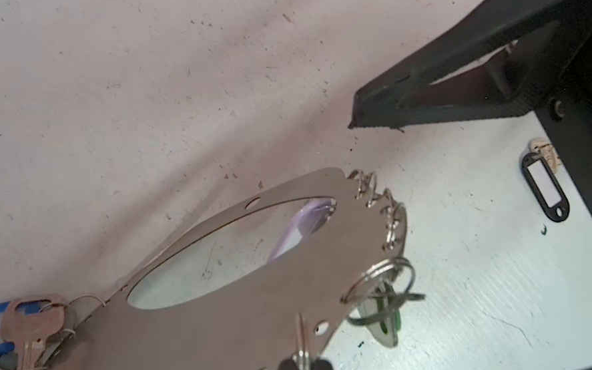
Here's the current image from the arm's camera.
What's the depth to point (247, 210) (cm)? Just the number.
25.5
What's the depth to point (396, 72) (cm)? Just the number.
12.3
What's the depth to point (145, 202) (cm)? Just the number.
24.6
